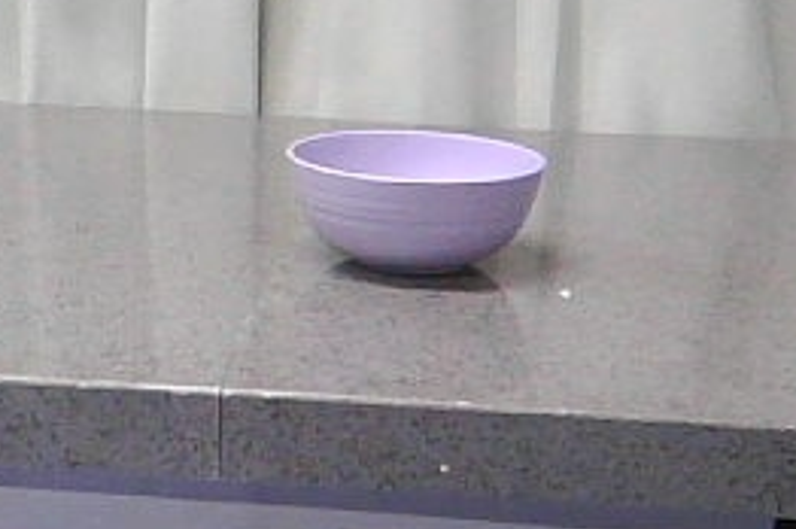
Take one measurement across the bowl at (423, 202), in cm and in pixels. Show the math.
Physical size ≈ 11.4 cm
Edges: (302, 202), (533, 202)
Size in pixels = 533 - 302 = 231 px
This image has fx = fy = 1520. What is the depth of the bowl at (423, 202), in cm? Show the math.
Distance from the camera = focal length * physical size / size in pixels = 1520 * 11.4 / 231 = 75.0 cm
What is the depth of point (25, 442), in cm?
61.4
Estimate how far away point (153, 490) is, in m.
0.628
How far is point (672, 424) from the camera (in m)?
0.590
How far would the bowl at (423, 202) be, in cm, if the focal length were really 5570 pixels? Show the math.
Distance from the camera = focal length * physical size / size in pixels = 5570 * 11.4 / 231 = 274.9 cm
